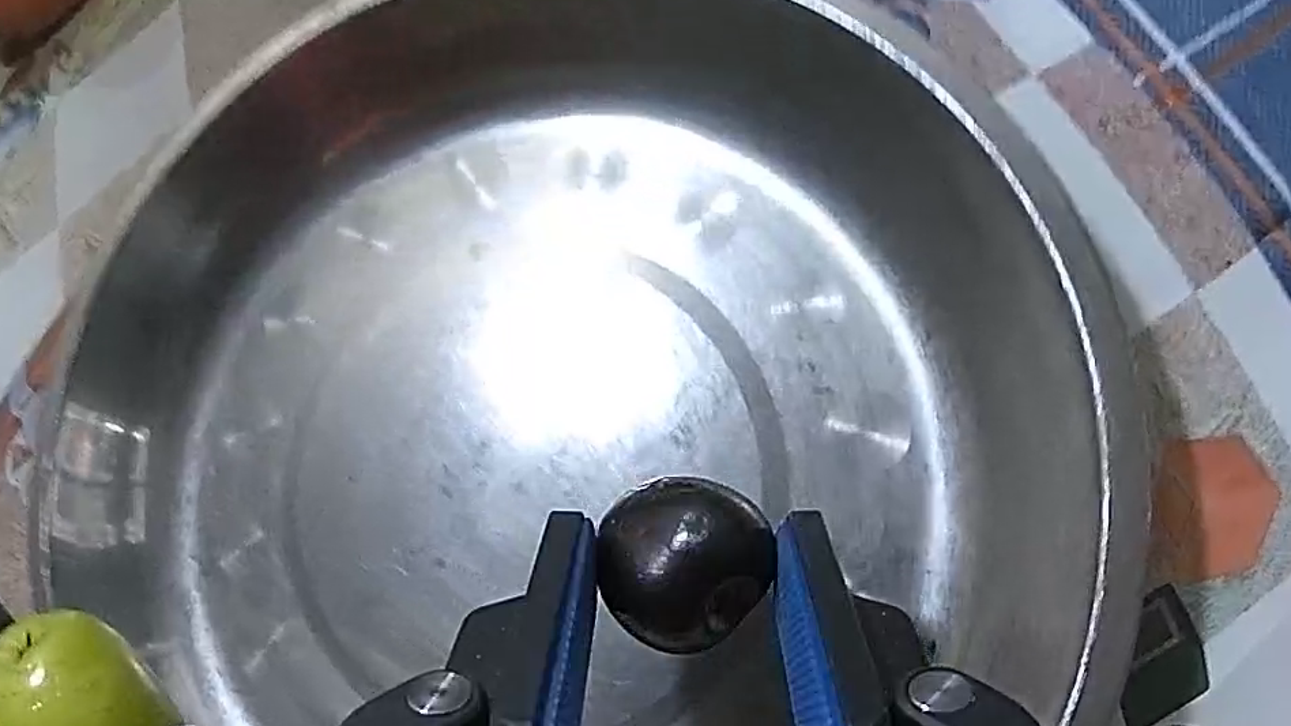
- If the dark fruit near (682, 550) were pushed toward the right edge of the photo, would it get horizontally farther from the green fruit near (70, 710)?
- yes
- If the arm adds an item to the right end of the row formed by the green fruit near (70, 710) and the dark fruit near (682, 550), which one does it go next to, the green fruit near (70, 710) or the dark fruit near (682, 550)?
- the dark fruit
